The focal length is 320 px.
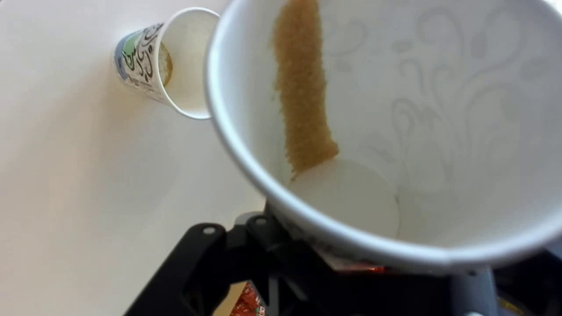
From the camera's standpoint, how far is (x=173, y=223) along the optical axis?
417 millimetres

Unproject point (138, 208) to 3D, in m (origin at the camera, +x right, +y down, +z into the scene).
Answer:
(-0.169, 0.057, 0.376)

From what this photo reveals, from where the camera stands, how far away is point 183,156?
0.405 metres

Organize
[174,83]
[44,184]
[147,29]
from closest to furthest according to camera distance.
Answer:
[147,29] < [44,184] < [174,83]

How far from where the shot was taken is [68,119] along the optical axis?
0.999 feet

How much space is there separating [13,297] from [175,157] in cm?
20.2

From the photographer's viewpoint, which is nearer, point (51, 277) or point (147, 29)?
point (147, 29)

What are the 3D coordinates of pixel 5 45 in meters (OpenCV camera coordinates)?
(-0.224, -0.093, 0.261)

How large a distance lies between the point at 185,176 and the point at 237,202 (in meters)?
0.106

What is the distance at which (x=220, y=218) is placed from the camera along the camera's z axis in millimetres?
475

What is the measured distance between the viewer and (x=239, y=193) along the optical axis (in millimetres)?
491

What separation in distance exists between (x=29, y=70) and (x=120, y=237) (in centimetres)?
19.1

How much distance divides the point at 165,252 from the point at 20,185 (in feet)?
0.594

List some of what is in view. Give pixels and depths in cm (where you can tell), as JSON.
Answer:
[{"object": "standing cup", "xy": [151, 59], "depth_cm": 25.0}, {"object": "tipped cup", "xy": [421, 114]}]

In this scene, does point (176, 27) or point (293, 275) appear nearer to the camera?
point (293, 275)

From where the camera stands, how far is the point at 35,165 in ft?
0.960

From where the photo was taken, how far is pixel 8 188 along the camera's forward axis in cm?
28.1

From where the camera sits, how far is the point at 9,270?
295 mm
